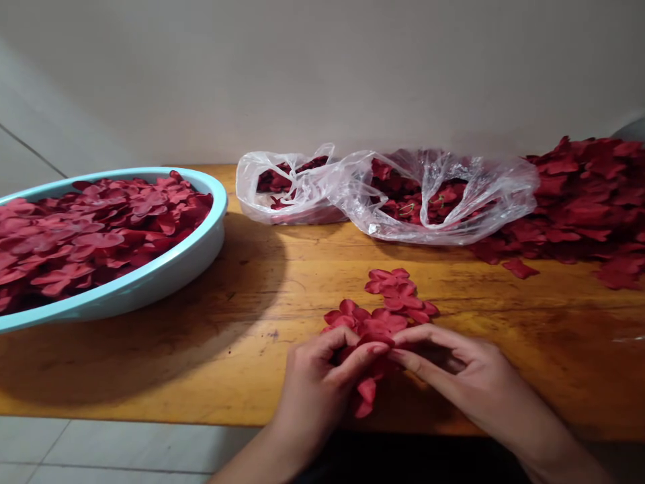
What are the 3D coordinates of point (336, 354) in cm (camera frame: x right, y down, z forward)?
(1.2, 12.6, 17.7)

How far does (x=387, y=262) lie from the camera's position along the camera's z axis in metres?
0.335

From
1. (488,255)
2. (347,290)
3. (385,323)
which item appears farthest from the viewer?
(488,255)

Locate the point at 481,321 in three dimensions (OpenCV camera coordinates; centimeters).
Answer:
(19.7, 13.0, 25.6)

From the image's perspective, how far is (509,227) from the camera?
13.07 inches

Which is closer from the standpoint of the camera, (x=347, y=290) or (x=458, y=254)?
(x=347, y=290)

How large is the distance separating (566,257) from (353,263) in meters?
0.330

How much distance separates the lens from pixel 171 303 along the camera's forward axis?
29.5cm

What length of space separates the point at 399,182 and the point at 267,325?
1.344ft

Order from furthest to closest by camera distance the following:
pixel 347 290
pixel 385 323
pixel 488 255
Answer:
pixel 488 255 → pixel 347 290 → pixel 385 323

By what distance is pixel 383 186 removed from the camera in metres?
0.435

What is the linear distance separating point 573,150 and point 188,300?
0.640 meters

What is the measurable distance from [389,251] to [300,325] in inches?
7.99

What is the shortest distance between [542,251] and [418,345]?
29.9cm

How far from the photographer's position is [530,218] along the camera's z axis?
0.337m

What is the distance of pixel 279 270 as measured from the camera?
331mm

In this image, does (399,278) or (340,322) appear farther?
(399,278)

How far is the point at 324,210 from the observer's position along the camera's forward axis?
15.58 inches

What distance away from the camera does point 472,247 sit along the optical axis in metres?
0.342

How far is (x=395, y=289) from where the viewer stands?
0.943ft

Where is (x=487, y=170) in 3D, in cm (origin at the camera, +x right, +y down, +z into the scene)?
(24.4, -13.9, 31.0)

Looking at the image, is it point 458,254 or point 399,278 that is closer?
point 399,278

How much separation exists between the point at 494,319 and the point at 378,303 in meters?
0.143
